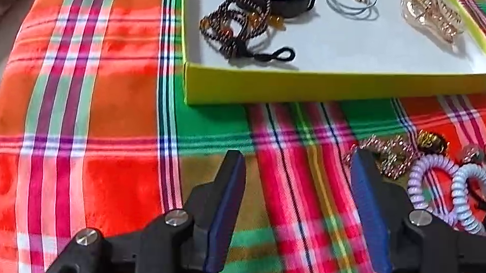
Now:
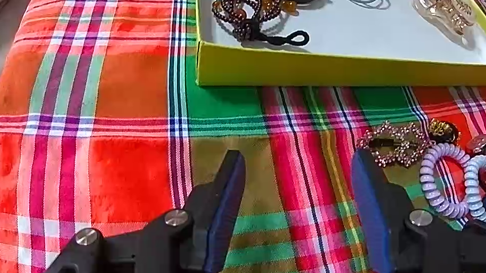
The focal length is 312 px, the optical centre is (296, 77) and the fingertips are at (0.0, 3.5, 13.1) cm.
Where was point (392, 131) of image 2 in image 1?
[379, 145]
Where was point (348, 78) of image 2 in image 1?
[335, 93]
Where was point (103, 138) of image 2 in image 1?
[96, 158]
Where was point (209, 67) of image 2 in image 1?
[196, 86]
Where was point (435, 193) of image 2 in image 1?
[423, 205]
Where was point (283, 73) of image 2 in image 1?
[270, 90]
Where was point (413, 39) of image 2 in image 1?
[402, 50]
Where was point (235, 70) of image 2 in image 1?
[222, 89]
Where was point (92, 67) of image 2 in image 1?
[84, 88]
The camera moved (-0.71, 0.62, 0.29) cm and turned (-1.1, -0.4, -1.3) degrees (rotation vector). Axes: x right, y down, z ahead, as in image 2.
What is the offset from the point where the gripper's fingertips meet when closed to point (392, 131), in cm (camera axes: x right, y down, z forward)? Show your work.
Match in image 1: (379, 145)
Lens distortion: too large to triangulate
Estimated depth ≈ 18.3 cm
Right of the camera ≈ 5.9 cm
Down from the camera ≈ 3.3 cm
Offset = (right, down, depth) - fingertips = (5.9, 3.3, 18.3) - (0.0, 3.5, 13.1) = (5.9, -0.2, 5.2) cm
Between the fingers? no
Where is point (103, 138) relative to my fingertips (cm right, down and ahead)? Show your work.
Match in image 1: (96, 158)
Lens distortion: too large to triangulate
Estimated depth ≈ 13.3 cm
Right of the camera ≈ -9.7 cm
Down from the camera ≈ 3.1 cm
Offset = (right, down, depth) - fingertips = (-9.7, 3.1, 13.3) - (0.0, 3.5, 13.1) = (-9.7, -0.4, 0.2) cm
Between the fingers? no
